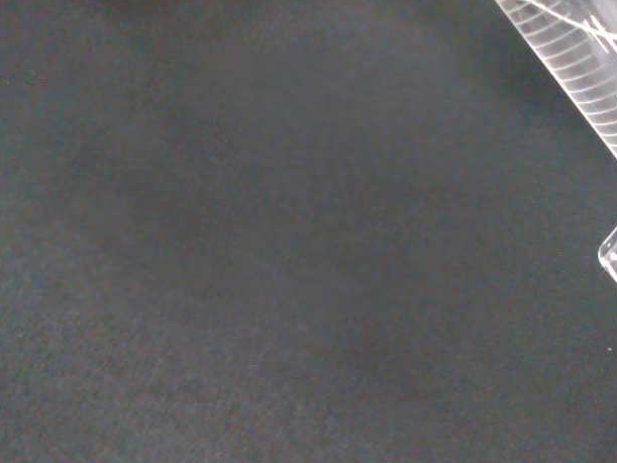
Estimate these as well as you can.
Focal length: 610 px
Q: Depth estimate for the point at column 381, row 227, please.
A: 23.9 cm.
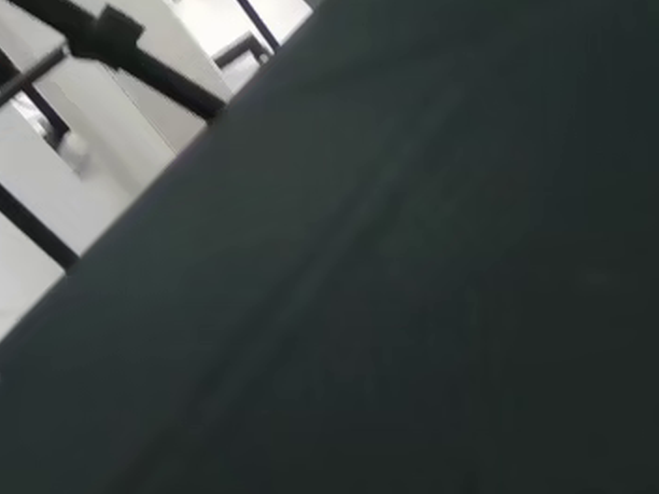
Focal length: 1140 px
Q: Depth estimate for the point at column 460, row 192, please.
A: 46.8 cm.
